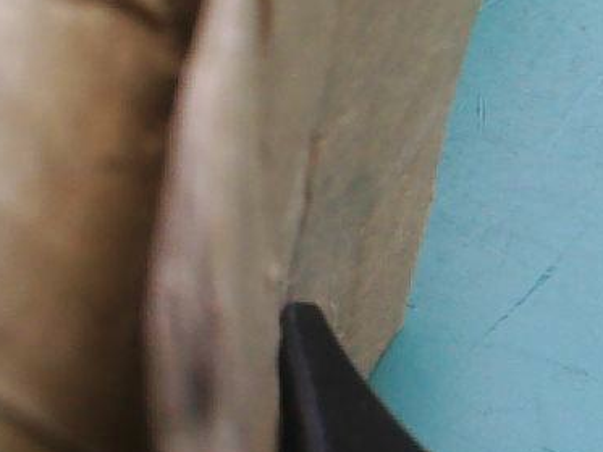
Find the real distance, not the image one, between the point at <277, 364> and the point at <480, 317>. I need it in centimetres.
Straight line: 12 cm.
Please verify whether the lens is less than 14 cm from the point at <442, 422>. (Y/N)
N
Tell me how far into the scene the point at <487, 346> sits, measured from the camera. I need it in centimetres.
21 cm from the camera.
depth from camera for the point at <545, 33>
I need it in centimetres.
It's about 24 cm away.
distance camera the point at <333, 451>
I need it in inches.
Approximately 3 in.
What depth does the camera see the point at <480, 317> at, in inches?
Depth: 8 in.
